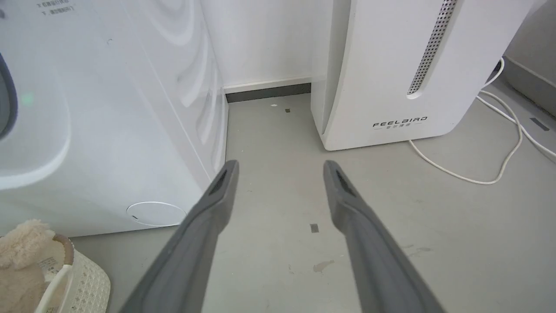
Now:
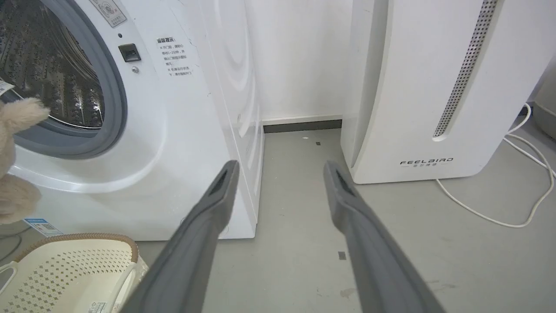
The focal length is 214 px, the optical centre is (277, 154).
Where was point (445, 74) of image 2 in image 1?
[423, 16]
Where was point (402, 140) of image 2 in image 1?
[375, 99]
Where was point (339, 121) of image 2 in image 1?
[308, 84]
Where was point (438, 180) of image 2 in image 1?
[411, 141]
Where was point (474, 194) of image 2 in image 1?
[447, 153]
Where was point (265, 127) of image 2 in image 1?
[227, 95]
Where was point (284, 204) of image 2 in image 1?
[252, 179]
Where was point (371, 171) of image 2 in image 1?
[342, 137]
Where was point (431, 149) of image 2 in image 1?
[404, 108]
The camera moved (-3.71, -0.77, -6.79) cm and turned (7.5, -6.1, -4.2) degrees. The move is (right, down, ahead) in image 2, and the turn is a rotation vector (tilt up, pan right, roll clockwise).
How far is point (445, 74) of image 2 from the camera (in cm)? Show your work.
Match in image 1: (423, 16)
Lens distortion: too large to triangulate
Depth by eye: about 41.6 cm
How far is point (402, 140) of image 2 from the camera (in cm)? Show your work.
Match in image 1: (375, 99)
Lens distortion: small
Without the rotation = (375, 99) rotated by (-7.5, 6.1, 4.2) degrees = (404, 134)
Disparity in y = 134 - 140 = -6 px, too small to triangulate
Depth by eye: about 53.2 cm
